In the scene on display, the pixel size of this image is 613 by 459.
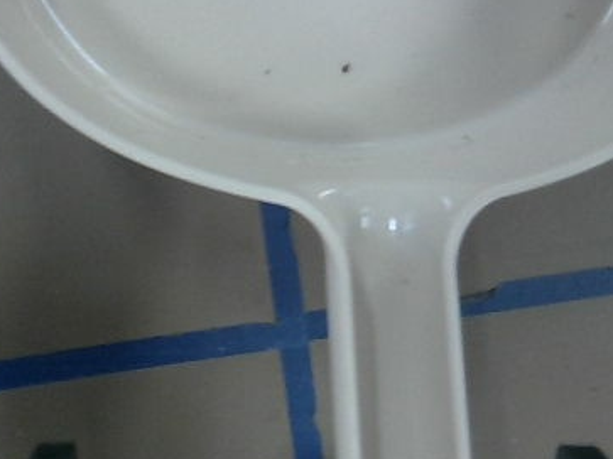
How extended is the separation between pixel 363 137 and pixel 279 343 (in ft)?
0.233

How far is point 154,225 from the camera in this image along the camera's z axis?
243 millimetres

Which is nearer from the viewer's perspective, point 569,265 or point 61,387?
point 61,387

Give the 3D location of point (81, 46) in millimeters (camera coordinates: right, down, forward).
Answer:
(-66, -54, 228)

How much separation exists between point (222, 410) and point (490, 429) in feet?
0.297

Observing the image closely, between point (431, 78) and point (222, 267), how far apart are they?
0.089m

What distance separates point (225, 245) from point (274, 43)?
0.064 m

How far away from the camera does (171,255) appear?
0.245m

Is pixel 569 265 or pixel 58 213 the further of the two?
pixel 569 265

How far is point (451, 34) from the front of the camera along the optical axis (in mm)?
252

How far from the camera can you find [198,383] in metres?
0.249

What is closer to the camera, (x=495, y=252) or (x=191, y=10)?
(x=191, y=10)

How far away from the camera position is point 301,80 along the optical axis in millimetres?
243

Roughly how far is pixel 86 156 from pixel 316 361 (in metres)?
0.098

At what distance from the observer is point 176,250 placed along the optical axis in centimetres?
24.5

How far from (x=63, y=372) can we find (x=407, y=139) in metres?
0.132

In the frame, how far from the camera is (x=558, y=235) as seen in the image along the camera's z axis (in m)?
0.264

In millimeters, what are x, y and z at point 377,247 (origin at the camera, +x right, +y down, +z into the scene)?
(21, 5, 235)

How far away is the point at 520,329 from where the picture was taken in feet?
0.866

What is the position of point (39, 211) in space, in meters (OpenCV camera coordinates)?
(-0.083, -0.006, 0.237)

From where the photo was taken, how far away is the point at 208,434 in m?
0.250
